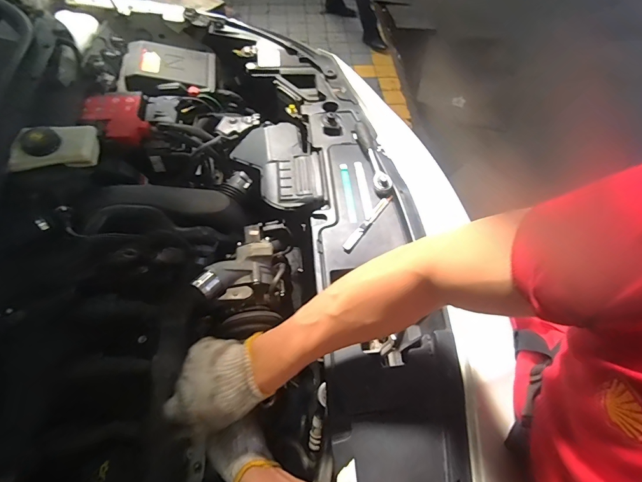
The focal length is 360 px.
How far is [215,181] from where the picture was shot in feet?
2.846

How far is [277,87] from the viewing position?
89.7cm

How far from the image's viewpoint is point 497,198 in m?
2.276

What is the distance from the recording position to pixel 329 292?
42.0cm

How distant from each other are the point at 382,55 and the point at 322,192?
212.2cm

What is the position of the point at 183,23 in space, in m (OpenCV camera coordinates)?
(-0.325, -0.519, 0.864)

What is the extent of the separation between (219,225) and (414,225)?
350 mm

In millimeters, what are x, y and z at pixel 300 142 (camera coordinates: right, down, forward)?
(-43, -220, 792)

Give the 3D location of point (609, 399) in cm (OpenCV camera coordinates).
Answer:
(17.5, 9.6, 20.8)

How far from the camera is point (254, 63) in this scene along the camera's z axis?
2.939 feet

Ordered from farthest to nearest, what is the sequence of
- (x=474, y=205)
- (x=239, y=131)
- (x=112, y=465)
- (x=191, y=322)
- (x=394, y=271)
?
(x=474, y=205) → (x=239, y=131) → (x=191, y=322) → (x=112, y=465) → (x=394, y=271)

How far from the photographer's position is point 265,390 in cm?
42.0

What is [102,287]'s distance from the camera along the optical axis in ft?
1.905

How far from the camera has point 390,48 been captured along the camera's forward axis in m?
2.391

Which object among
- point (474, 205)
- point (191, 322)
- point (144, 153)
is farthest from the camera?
point (474, 205)

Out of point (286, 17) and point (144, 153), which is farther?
point (286, 17)

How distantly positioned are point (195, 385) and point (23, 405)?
0.213 m

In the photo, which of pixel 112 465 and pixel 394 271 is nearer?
pixel 394 271

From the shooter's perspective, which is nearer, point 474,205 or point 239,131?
point 239,131

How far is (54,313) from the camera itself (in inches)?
20.99

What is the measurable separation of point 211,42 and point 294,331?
0.824 meters

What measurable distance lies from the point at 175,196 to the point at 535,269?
1.868ft

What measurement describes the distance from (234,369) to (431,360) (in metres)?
0.271
